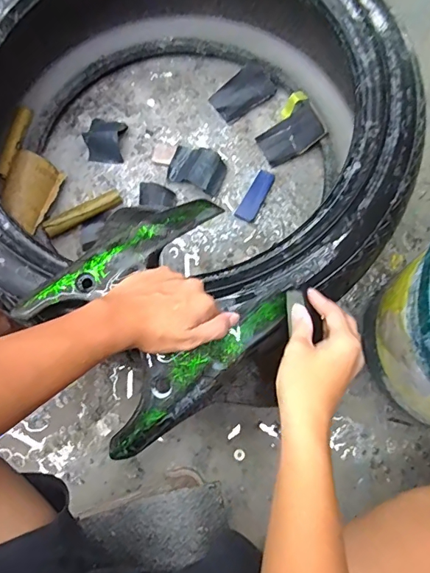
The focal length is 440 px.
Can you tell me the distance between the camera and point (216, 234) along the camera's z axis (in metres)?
0.78

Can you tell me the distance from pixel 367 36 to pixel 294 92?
231 millimetres

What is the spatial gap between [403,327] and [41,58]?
74.5cm

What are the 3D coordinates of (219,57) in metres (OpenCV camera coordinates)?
(0.009, -0.444, 0.842)

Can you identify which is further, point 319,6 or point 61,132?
point 61,132

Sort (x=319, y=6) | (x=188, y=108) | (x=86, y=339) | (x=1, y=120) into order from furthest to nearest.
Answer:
(x=188, y=108)
(x=1, y=120)
(x=319, y=6)
(x=86, y=339)

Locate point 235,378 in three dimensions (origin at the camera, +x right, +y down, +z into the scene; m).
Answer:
(0.022, 0.097, 0.462)

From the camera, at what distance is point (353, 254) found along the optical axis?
503mm

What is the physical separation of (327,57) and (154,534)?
0.83 m

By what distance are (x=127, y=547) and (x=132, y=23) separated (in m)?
0.87

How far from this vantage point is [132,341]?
38.4 cm

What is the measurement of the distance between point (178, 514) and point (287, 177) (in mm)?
574

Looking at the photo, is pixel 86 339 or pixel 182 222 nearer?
pixel 86 339

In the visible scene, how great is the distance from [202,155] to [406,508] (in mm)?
615

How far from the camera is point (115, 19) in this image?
808mm

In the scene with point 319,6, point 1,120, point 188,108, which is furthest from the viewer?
point 188,108

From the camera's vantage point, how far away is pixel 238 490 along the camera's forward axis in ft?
2.19

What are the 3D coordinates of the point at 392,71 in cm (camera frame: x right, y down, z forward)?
(22.7, -27.4, 55.5)

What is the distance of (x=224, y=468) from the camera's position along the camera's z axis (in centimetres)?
67.7

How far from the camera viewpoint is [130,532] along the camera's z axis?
0.47 m

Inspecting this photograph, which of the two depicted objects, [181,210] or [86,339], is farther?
[181,210]

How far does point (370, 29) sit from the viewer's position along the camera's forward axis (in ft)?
1.88

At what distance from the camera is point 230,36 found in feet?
2.85
